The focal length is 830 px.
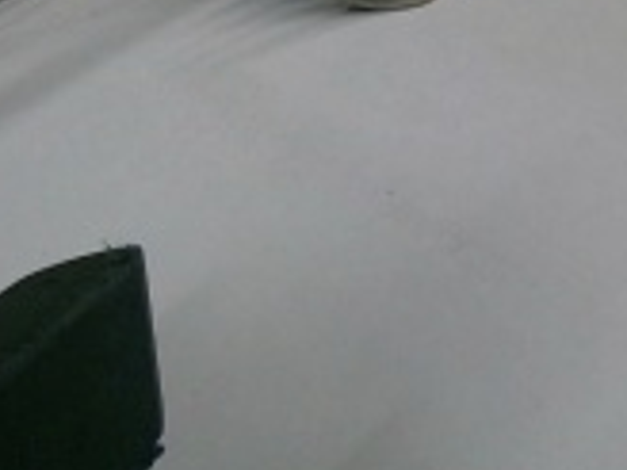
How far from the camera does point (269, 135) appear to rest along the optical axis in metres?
0.174

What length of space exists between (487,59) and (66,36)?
0.303 ft

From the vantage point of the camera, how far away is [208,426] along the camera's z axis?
13.6cm

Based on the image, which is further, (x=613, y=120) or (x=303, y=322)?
(x=613, y=120)

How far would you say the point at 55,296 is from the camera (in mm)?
83

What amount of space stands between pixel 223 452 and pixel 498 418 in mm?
43

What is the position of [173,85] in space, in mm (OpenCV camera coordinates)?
(-28, -31, 184)

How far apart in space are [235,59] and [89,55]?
30mm

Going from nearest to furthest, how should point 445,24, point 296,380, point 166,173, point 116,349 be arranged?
1. point 116,349
2. point 296,380
3. point 166,173
4. point 445,24

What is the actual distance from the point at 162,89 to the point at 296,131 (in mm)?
30

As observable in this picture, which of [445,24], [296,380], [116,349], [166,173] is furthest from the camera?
[445,24]

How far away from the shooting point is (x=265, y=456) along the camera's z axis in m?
0.132

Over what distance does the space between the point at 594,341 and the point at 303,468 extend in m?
0.054

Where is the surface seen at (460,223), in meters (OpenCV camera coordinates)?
(0.029, -0.002, 0.158)

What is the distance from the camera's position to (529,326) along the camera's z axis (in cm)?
14.3

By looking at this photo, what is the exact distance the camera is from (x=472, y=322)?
144 millimetres

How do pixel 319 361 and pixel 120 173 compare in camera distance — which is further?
pixel 120 173

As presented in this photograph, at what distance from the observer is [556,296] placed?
0.481ft

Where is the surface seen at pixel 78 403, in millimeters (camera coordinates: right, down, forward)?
(-21, 15, 82)

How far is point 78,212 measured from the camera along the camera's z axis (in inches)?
6.44

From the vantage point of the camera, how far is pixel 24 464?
75 mm

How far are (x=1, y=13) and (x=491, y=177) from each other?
11.5 cm

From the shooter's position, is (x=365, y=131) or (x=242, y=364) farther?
(x=365, y=131)
